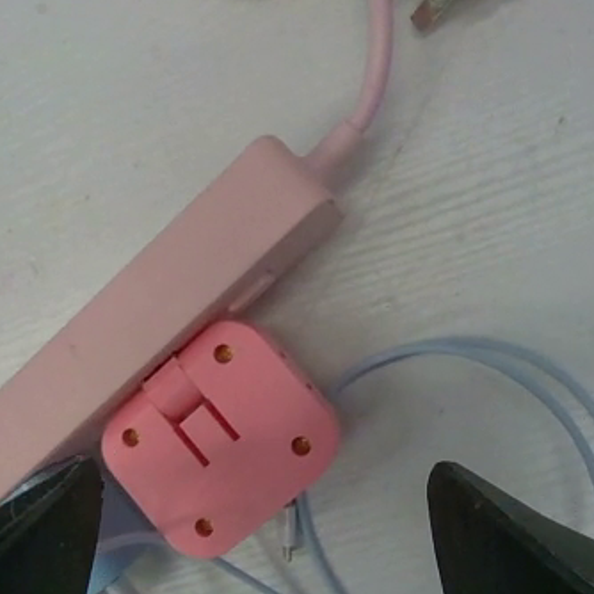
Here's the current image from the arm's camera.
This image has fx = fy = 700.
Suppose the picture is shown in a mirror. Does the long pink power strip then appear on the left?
no
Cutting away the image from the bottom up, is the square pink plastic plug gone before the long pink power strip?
yes
